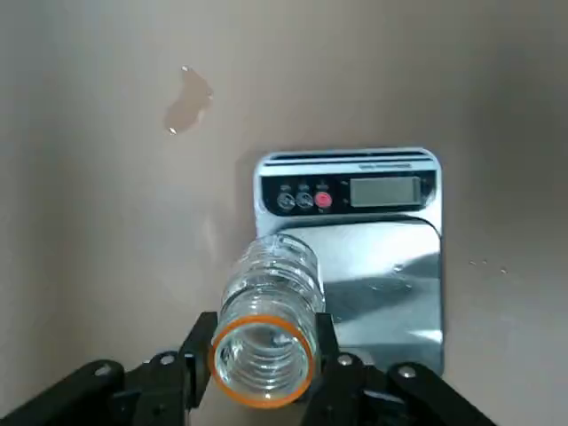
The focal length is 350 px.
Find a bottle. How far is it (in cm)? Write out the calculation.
Pixel: (271, 293)
Edge pixels: (218, 314), (315, 325)
Span in pixels = sqrt((315 - 218)**2 + (325 - 314)**2) = 98 px
Real span ~ 3.9 cm
Distance = focal length * real span / span in pixels = 350 * 3.9 / 98 = 13.9 cm
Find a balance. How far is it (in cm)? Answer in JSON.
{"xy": [390, 274], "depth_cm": 27.6}
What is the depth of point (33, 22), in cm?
27.3
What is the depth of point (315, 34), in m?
0.28
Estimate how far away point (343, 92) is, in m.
0.28
